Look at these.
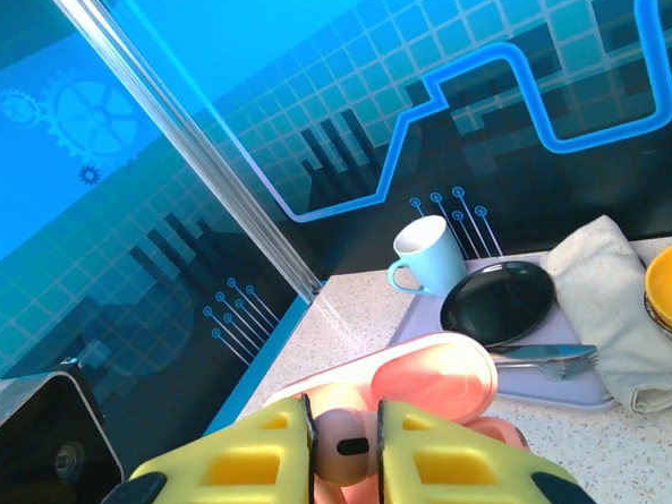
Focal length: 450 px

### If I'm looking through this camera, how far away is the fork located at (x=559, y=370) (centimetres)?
approx. 46.2 centimeters

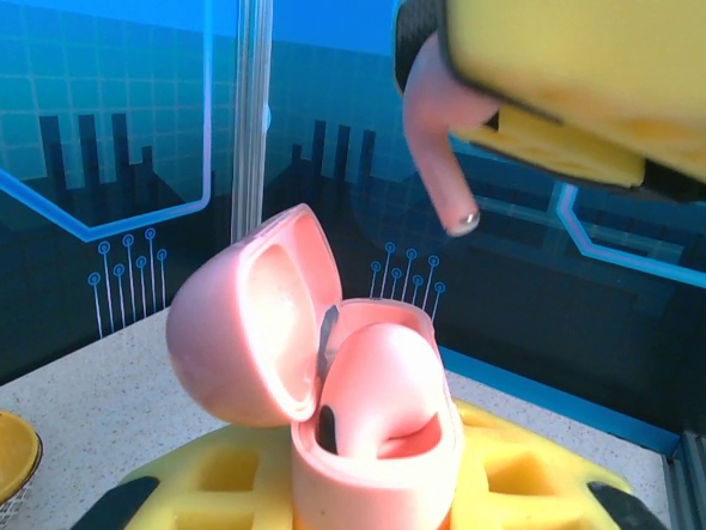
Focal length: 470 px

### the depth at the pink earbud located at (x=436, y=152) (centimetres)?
approx. 7.2 centimeters

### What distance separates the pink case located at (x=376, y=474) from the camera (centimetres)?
approx. 4.9 centimeters

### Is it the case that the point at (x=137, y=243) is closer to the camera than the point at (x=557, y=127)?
no

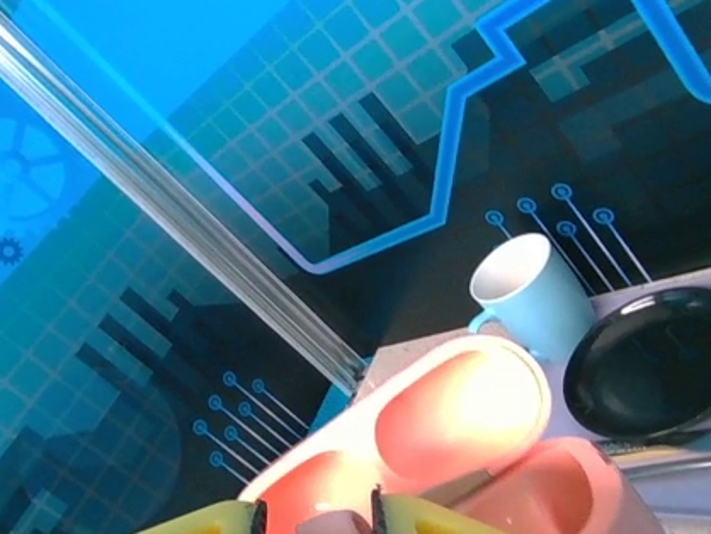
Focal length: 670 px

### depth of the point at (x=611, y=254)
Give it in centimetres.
approx. 63.9 centimeters

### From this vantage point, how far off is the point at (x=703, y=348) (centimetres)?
approx. 52.7 centimeters

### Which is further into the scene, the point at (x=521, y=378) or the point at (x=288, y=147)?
the point at (x=288, y=147)

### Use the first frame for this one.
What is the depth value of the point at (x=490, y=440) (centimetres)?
approx. 7.1 centimeters

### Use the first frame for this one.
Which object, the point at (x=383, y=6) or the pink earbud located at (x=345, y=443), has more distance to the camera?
the point at (x=383, y=6)

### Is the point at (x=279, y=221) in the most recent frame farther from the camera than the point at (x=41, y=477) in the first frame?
yes

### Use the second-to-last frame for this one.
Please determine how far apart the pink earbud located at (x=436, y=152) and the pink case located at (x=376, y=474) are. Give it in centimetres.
approx. 4.7 centimeters

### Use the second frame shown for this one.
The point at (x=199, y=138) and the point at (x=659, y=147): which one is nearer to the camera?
the point at (x=659, y=147)

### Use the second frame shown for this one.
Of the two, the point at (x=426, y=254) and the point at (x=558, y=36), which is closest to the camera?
the point at (x=558, y=36)

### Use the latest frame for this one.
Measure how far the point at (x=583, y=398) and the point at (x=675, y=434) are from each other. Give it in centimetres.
approx. 8.3 centimeters

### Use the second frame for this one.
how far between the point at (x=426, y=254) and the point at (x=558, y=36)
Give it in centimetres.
approx. 66.0 centimeters

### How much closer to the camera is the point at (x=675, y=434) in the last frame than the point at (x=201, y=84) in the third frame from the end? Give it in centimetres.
24.3 centimeters

